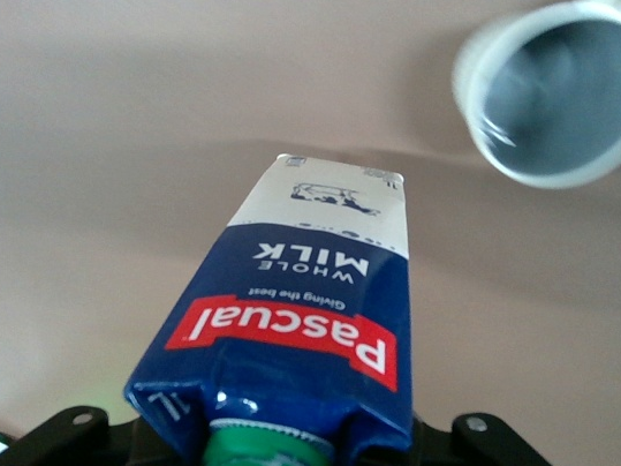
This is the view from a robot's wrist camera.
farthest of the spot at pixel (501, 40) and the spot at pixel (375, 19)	spot at pixel (375, 19)
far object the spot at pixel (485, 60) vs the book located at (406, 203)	Book not found
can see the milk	Yes
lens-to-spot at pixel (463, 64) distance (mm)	278
